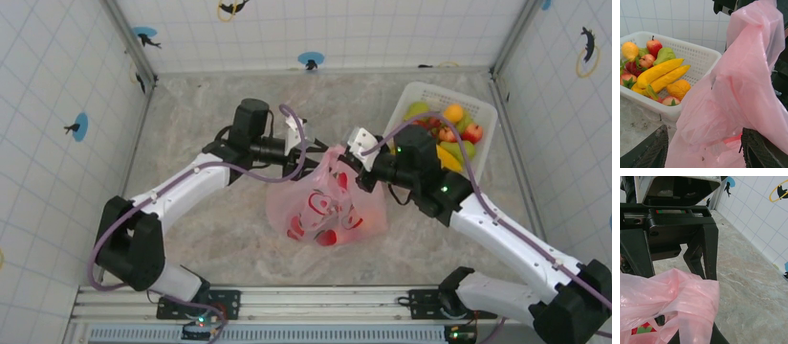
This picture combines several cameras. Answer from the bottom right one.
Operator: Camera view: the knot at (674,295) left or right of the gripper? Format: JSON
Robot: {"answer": "left"}
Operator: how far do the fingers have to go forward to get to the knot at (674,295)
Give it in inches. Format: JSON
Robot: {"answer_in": 0.2}
